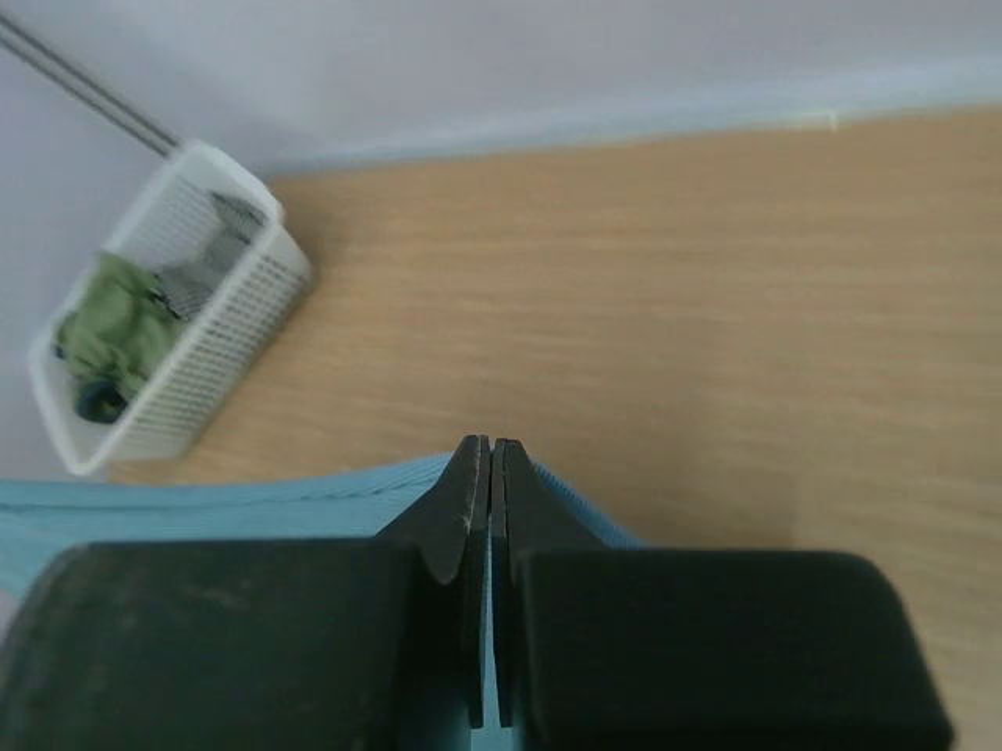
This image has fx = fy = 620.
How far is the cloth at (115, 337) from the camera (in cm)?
71.4
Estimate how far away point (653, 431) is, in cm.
46.3
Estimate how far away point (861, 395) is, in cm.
40.5
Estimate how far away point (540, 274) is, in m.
0.56
